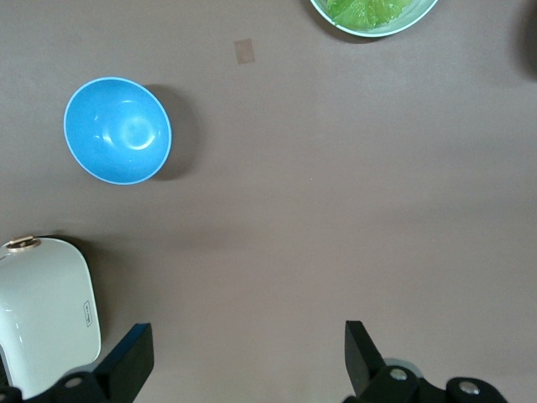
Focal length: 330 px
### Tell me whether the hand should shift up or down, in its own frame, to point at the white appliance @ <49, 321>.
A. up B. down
B. down

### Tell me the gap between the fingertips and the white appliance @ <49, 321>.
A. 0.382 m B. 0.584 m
A. 0.382 m

